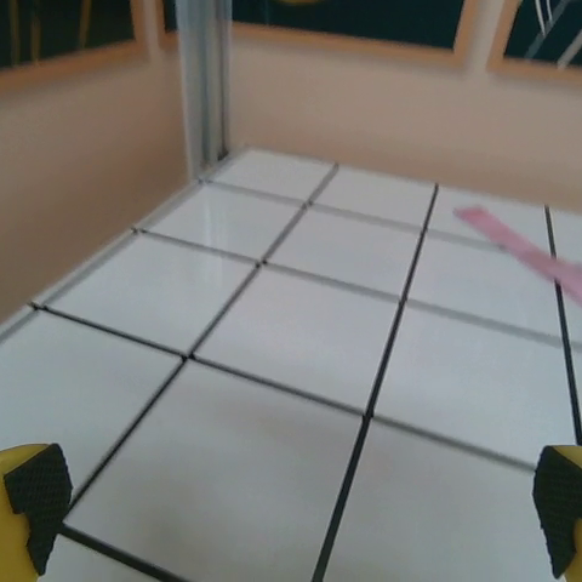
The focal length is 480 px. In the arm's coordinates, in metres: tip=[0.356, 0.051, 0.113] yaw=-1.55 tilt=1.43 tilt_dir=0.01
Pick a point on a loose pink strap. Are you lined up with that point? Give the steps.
Loose pink strap: at (569, 284)
Spot straight below the gripper: below the picture
Error right in the picture ≈ 0.200 m
Error up in the picture ≈ 0.227 m
Picture right, in the arm's axes = (cos(yaw), sin(yaw)) = (cos(-1.55), sin(-1.55)) = (0.021, -1.000)
Picture up, in the arm's axes = (-sin(yaw), cos(yaw)) = (1.000, 0.021)
Move = error right × picture right + error up × picture up = 0.200 × (0.021, -1.000) + 0.227 × (1.000, 0.021) = (0.231, -0.195) m
Goal = tip + move = (0.356, 0.051) + (0.231, -0.195) = (0.587, -0.144) m
Distance to move = √(0.231² + (-0.195)²) = 0.302 m
Lined up (within 0.02 m)? 0.302 ≥ 0.02, so no
